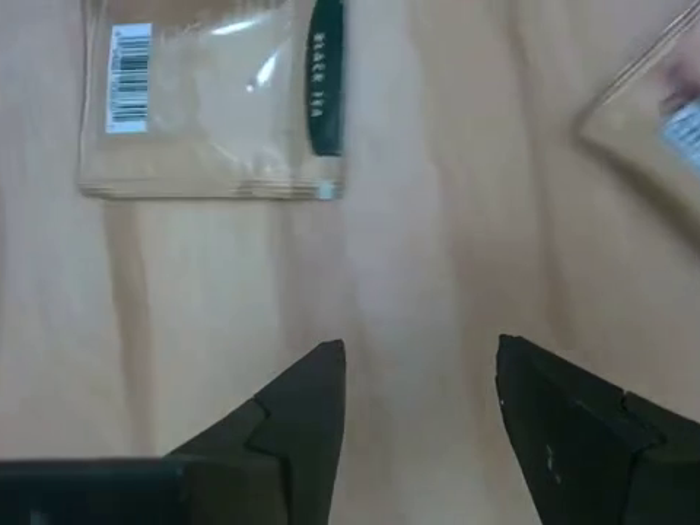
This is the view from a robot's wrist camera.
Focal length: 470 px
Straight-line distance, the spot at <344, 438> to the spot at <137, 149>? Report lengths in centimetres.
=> Estimated: 9.8 centimeters.
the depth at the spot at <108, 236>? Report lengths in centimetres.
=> The depth is 13.6 centimeters.
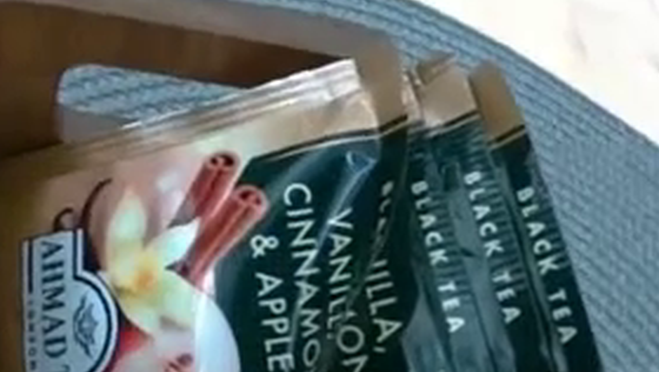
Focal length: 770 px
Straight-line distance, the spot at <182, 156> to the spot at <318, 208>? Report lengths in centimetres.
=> Estimated: 2.2 centimeters.
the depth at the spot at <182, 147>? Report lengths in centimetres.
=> The depth is 11.1 centimeters.
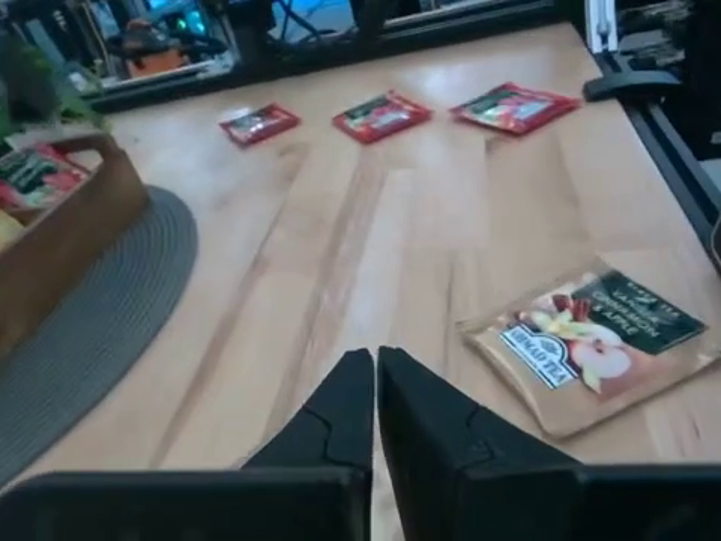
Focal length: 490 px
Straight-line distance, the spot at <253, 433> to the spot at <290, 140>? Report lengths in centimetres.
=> Estimated: 30.3 centimeters.
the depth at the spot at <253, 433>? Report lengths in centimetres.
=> The depth is 19.6 centimeters.
